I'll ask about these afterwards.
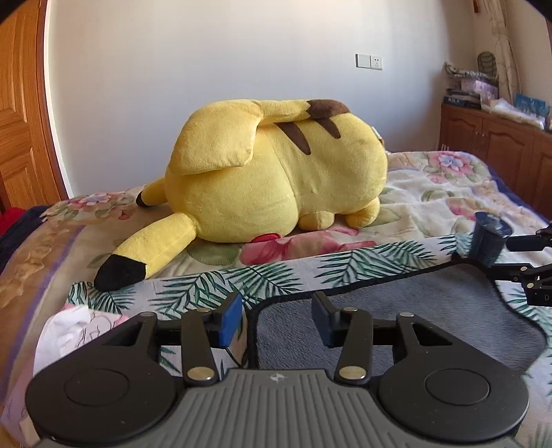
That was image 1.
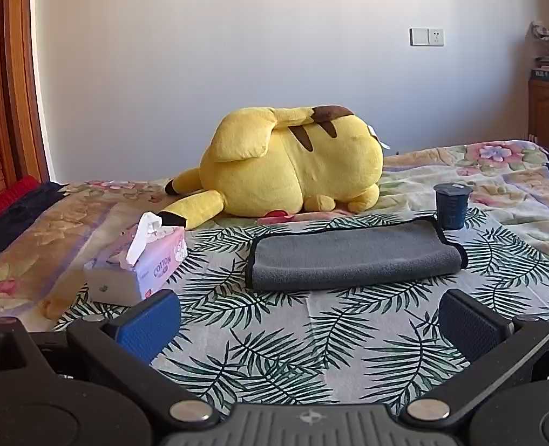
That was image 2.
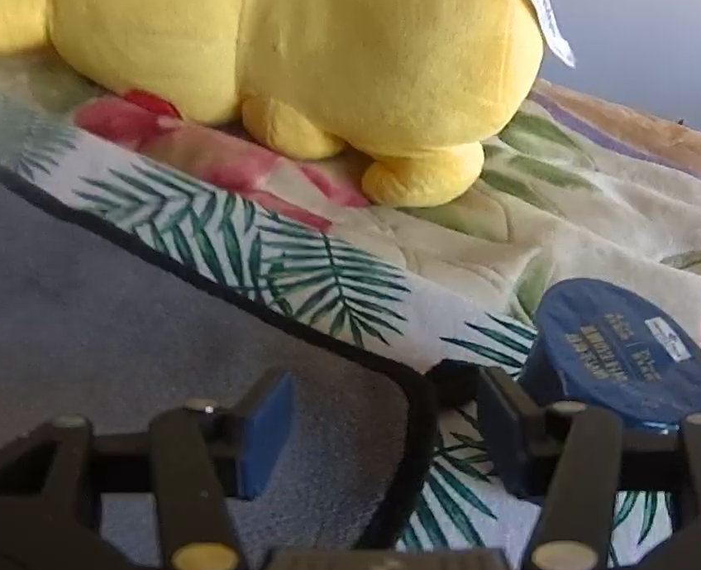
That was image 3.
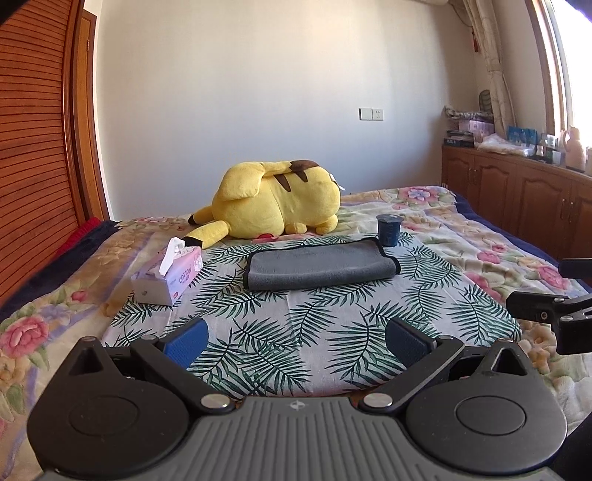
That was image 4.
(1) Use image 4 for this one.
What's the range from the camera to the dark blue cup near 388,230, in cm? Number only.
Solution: 62.7
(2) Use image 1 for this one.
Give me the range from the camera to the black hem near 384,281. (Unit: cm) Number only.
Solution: 27.7
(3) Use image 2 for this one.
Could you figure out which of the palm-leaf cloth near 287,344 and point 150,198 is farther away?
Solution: point 150,198
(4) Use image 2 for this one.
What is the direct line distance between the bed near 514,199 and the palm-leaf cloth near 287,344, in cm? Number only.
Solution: 66.1
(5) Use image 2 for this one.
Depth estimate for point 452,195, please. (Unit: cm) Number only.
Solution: 61.0
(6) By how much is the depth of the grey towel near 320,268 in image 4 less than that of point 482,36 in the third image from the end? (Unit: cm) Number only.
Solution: 107.5
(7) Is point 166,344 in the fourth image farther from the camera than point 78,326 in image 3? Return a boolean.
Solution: False
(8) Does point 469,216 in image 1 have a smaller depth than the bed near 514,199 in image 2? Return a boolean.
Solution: True
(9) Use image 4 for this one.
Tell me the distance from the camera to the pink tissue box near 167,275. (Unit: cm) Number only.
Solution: 44.0
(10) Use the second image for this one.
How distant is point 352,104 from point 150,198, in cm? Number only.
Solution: 112.2
